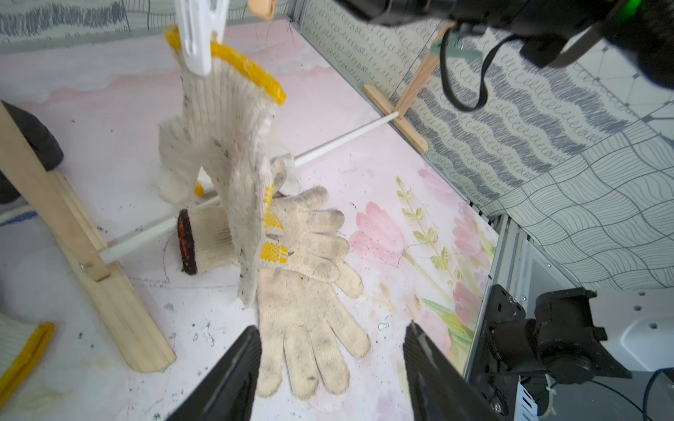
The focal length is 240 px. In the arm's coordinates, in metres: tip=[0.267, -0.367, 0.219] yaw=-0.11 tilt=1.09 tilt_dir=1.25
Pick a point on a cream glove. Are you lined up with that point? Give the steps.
Cream glove: pixel (303, 313)
Going straight down, the gripper lands at: (261, 359)
Offset right in the image ≈ 0.042 m
Offset up in the image ≈ 0.046 m
Image right, in the arm's axes = (cos(yaw), sin(yaw)) = (cos(-0.11), sin(-0.11)) = (0.994, -0.110)
Image up, in the arm's axes = (-sin(yaw), cos(yaw)) = (0.110, 0.994)
Move = offset right · image right + offset up · image up = 0.042 · (0.994, -0.110) + 0.046 · (0.110, 0.994) = (0.047, 0.041) m
New position = tip + move = (0.267, -0.367) + (0.047, 0.041) = (0.314, -0.326) m
Length of the move = √(0.047² + 0.041²) = 0.062 m
Lined up (within 0.02 m)? 0.062 ≥ 0.02, so no
